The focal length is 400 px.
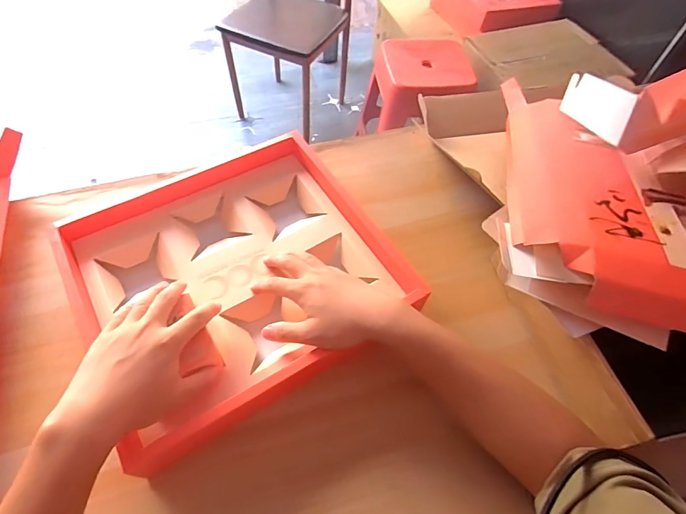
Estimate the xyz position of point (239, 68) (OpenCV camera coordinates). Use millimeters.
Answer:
(-568, -1035, 2175)

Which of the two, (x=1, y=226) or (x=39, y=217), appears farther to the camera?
(x=39, y=217)

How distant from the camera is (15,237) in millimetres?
542

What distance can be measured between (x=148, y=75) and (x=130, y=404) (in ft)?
8.193

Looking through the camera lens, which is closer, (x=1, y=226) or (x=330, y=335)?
(x=330, y=335)

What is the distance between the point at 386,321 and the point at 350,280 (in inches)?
2.71

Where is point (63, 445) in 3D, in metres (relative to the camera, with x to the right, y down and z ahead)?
(-0.222, 0.150, 0.307)

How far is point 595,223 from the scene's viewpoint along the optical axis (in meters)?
0.450

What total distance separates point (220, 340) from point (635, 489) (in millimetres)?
414

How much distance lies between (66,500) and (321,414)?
0.239 meters

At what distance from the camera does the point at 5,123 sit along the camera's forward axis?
2.027 metres

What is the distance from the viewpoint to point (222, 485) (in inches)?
15.57

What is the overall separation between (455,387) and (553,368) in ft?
0.482

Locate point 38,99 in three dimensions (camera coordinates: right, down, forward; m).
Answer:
(-1.730, -0.897, 2.191)

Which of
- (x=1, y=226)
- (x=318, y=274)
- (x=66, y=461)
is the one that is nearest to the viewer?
(x=66, y=461)

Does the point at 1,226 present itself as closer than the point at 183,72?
Yes

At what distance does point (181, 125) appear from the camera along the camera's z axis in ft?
6.534

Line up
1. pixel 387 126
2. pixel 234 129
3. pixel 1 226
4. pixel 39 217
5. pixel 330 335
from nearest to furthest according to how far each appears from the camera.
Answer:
pixel 330 335, pixel 1 226, pixel 39 217, pixel 387 126, pixel 234 129

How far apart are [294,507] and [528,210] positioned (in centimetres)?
41.0

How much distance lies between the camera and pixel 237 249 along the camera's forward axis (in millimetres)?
528

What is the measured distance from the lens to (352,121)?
2.083 metres

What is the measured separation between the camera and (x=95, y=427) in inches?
12.76

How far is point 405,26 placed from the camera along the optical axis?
1.881m
